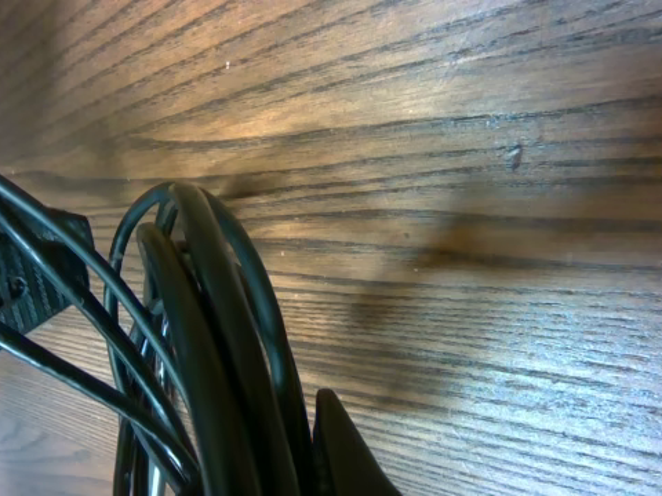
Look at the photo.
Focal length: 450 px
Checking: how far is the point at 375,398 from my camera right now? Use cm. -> about 14 cm
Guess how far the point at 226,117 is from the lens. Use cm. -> about 13 cm
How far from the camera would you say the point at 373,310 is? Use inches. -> about 5 in
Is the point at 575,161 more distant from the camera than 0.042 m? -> yes
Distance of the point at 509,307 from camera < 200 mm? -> yes
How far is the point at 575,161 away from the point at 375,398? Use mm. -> about 86 mm
